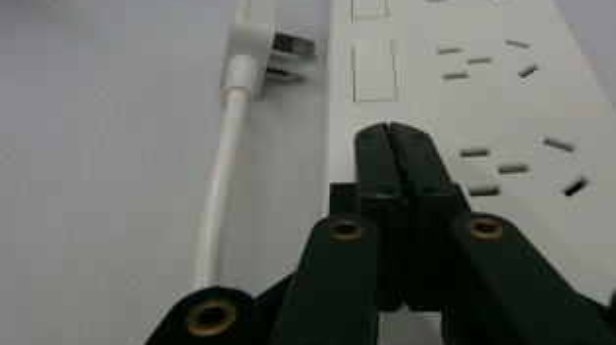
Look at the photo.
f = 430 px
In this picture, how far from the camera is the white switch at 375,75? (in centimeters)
14.1 centimeters
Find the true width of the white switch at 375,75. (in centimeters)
1.3 centimeters
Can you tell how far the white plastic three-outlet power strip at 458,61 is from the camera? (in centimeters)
14.2 centimeters
